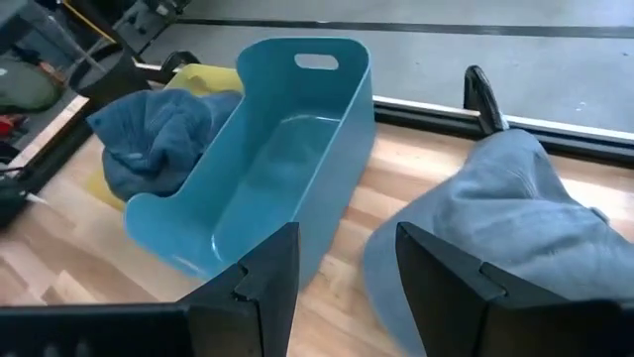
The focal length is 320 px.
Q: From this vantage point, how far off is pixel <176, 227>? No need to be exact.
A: 0.35 m
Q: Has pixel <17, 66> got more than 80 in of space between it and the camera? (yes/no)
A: yes
